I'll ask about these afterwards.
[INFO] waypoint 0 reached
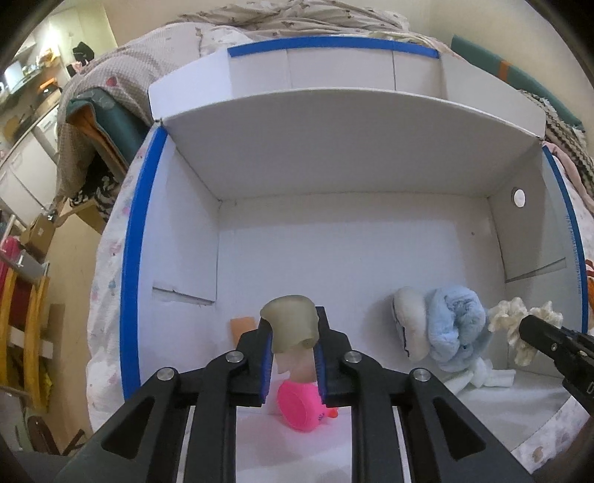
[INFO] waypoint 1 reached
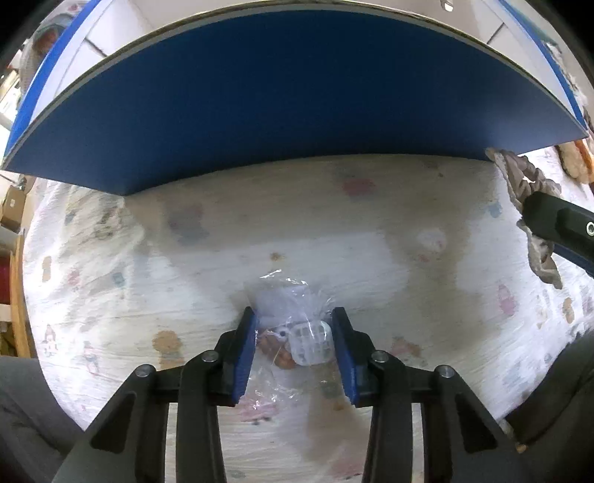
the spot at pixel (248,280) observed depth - 122 millimeters
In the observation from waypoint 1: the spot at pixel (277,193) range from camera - 132 millimeters
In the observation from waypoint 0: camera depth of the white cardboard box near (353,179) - 202 millimeters
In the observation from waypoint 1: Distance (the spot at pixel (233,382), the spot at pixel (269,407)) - 54 millimeters
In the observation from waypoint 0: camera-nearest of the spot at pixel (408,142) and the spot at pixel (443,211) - the spot at pixel (408,142)
